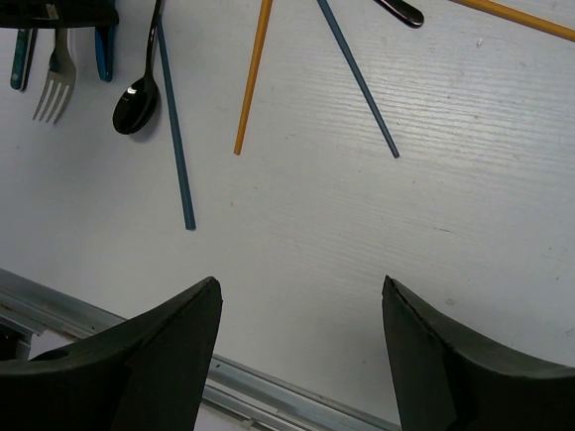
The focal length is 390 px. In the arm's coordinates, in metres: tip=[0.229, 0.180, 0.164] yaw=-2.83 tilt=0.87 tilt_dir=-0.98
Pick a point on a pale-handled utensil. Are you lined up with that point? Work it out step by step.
Pale-handled utensil: pixel (62, 73)
Spot straight below the gripper: (372, 253)
Offset right in the picture ≈ -0.296 m
Offset up in the picture ≈ 0.161 m
Picture right, in the arm's axes = (cos(yaw), sin(yaw)) = (cos(-2.83), sin(-2.83)) = (-0.952, -0.307)
Picture up, in the arm's axes = (-sin(yaw), cos(yaw)) = (0.307, -0.952)
Move = offset right · picture right + offset up · picture up = -0.296 · (-0.952, -0.307) + 0.161 · (0.307, -0.952) = (0.331, -0.062) m
New position = tip + move = (0.229, 0.180) + (0.331, -0.062) = (0.560, 0.118) m
Distance to move = √(0.331² + (-0.062)²) = 0.337 m
Lined up (within 0.02 m)? 0.337 ≥ 0.02, so no
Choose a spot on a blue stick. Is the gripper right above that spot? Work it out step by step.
Blue stick: pixel (382, 124)
Spot straight below the gripper: (372, 253)
Offset right in the picture ≈ 0.007 m
Offset up in the picture ≈ 0.094 m
Picture right, in the arm's axes = (cos(yaw), sin(yaw)) = (cos(-2.83), sin(-2.83)) = (-0.952, -0.307)
Picture up, in the arm's axes = (-sin(yaw), cos(yaw)) = (0.307, -0.952)
Move = offset right · picture right + offset up · picture up = 0.007 · (-0.952, -0.307) + 0.094 · (0.307, -0.952) = (0.022, -0.092) m
New position = tip + move = (0.229, 0.180) + (0.022, -0.092) = (0.251, 0.088) m
Distance to move = √(0.022² + (-0.092)²) = 0.095 m
Lined up (within 0.02 m)? 0.095 ≥ 0.02, so no
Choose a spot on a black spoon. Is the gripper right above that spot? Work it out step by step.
Black spoon: pixel (135, 108)
Spot straight below the gripper: (372, 253)
Offset right in the picture ≈ -0.199 m
Offset up in the picture ≈ 0.118 m
Picture right, in the arm's axes = (cos(yaw), sin(yaw)) = (cos(-2.83), sin(-2.83)) = (-0.952, -0.307)
Picture up, in the arm's axes = (-sin(yaw), cos(yaw)) = (0.307, -0.952)
Move = offset right · picture right + offset up · picture up = -0.199 · (-0.952, -0.307) + 0.118 · (0.307, -0.952) = (0.226, -0.051) m
New position = tip + move = (0.229, 0.180) + (0.226, -0.051) = (0.455, 0.129) m
Distance to move = √(0.226² + (-0.051)²) = 0.232 m
Lined up (within 0.02 m)? 0.232 ≥ 0.02, so no
